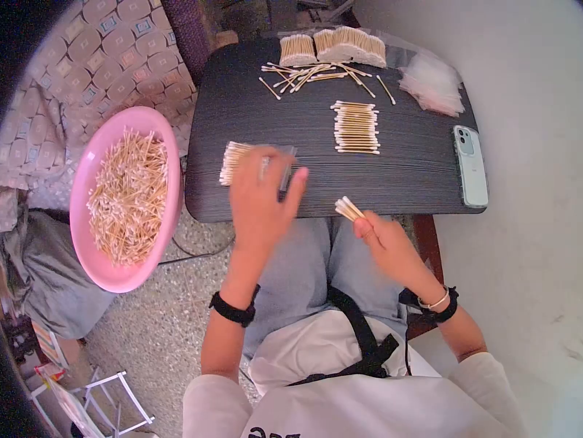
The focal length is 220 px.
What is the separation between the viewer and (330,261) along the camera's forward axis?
0.43 m

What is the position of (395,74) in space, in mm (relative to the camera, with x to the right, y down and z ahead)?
(195, -299, 347)

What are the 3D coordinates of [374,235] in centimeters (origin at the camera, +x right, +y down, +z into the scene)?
(10.6, 2.1, 27.4)

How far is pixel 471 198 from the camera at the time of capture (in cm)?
31.8

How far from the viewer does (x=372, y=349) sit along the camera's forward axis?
1.055 ft

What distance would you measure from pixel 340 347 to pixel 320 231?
209mm

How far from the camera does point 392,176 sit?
1.084ft

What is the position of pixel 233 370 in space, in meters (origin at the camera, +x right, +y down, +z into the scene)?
(-0.101, 0.231, 0.282)

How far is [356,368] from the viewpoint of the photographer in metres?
0.30

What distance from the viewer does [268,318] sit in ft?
1.27

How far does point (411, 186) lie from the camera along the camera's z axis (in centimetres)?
32.7

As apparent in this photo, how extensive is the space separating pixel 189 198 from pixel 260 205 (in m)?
0.18

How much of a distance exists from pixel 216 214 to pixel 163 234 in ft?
0.30

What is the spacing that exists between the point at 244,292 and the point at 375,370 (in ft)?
0.83

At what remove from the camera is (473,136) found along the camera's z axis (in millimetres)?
323

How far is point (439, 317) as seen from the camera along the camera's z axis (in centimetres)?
25.4

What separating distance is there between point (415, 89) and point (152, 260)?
544 millimetres

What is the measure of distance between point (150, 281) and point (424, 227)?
1.15m
